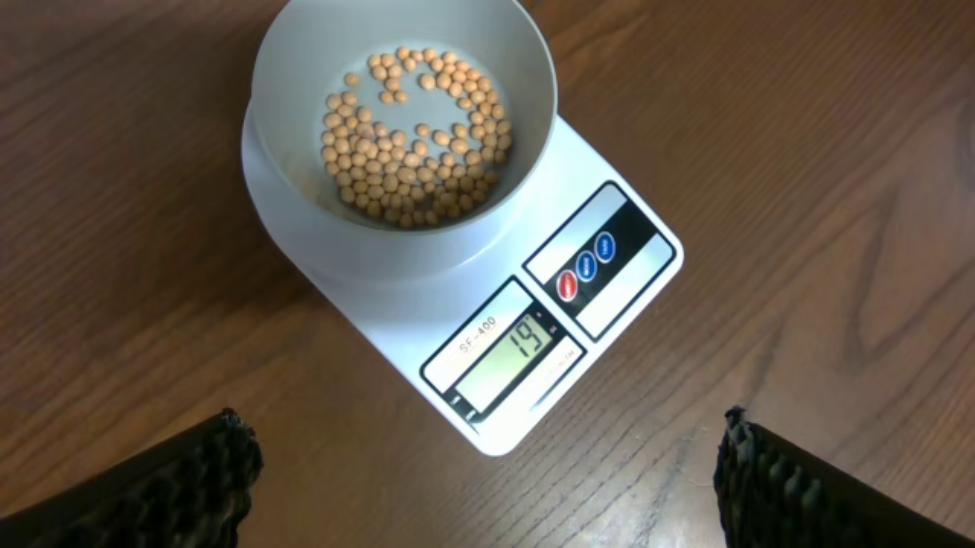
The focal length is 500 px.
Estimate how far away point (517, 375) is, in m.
0.247
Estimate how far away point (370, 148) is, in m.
0.224
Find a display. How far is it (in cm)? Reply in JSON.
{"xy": [526, 340], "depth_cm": 24.9}
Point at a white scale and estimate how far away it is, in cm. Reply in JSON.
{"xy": [492, 326], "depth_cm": 24.7}
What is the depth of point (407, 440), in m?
0.254
